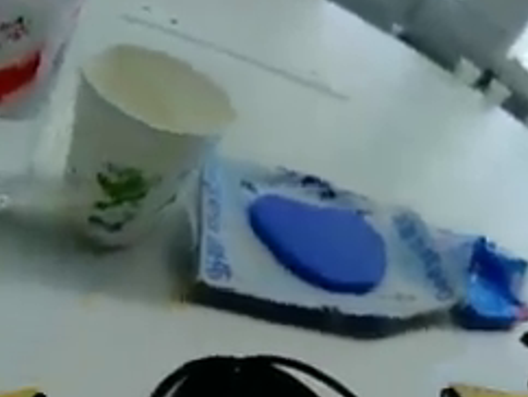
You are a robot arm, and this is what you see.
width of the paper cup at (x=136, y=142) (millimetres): 58
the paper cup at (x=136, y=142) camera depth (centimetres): 18
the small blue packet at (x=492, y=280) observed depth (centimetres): 38
